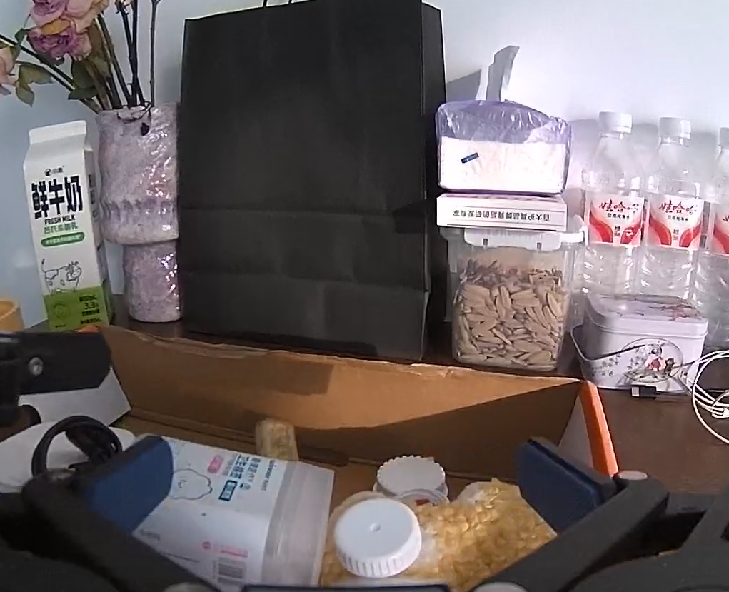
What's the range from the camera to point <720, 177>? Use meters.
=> 0.416 m
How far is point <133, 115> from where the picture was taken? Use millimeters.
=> 483 mm
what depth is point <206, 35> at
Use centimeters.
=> 46.4 cm
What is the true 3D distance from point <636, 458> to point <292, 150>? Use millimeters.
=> 378 mm
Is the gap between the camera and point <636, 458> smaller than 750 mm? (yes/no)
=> Yes
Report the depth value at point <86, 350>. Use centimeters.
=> 15.3 cm
